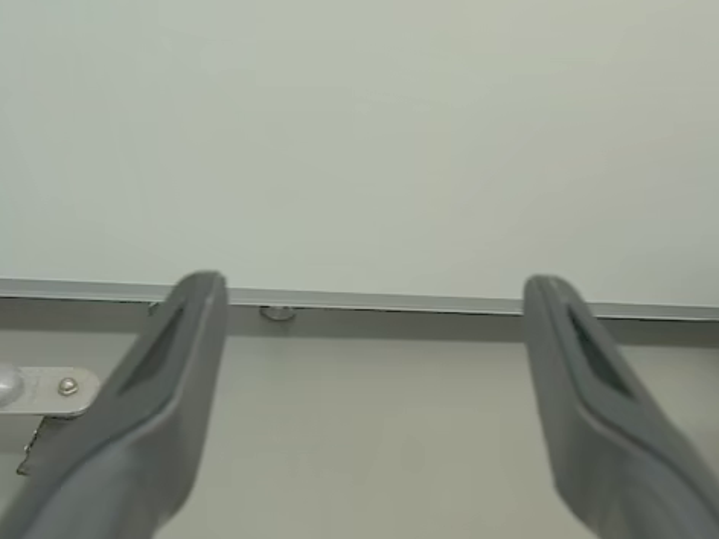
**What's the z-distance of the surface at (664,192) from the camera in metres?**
0.713 m

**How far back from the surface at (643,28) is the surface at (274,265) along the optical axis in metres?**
0.093 m

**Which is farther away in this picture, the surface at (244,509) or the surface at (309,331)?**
the surface at (309,331)

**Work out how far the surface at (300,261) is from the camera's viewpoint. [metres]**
0.693 m

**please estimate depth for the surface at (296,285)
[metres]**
0.712 m

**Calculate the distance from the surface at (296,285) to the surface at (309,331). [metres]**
0.100 m

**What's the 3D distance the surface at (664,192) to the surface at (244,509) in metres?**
0.487 m

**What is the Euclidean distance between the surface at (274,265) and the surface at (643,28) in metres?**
0.378 m

